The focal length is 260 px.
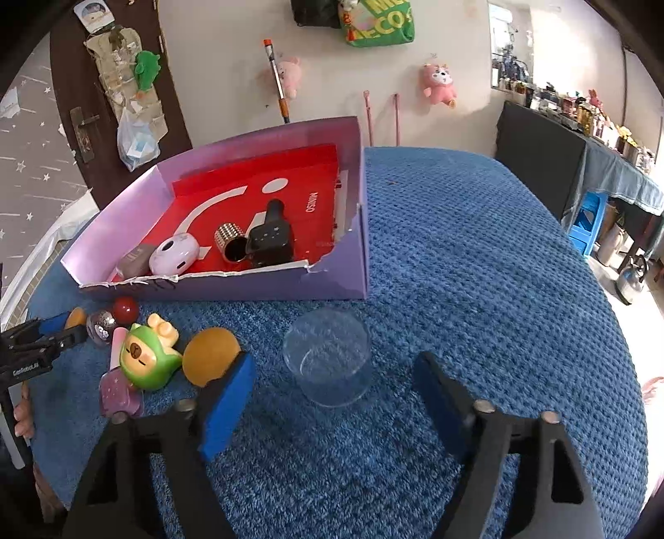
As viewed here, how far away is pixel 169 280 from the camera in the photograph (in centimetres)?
14.4

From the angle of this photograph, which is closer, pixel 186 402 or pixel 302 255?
pixel 186 402

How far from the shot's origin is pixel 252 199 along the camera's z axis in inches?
10.83

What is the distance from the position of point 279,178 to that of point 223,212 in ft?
0.27

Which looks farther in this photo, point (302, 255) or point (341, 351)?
point (302, 255)

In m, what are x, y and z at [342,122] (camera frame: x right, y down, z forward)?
(0.012, -0.198, 0.256)

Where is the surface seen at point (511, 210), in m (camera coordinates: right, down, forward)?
(0.188, -0.083, 0.211)

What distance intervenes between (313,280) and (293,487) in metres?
0.11

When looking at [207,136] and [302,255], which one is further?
[207,136]

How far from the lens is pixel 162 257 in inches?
7.25

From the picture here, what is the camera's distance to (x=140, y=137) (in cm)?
69.5

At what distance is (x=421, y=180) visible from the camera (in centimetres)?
26.2

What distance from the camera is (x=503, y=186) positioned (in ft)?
0.81

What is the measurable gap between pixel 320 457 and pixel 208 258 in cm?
18.8

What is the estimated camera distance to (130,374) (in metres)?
0.11

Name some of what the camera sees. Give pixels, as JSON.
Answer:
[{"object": "clear cup", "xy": [328, 357]}]

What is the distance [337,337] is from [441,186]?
0.23 m

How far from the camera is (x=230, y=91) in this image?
98.2cm
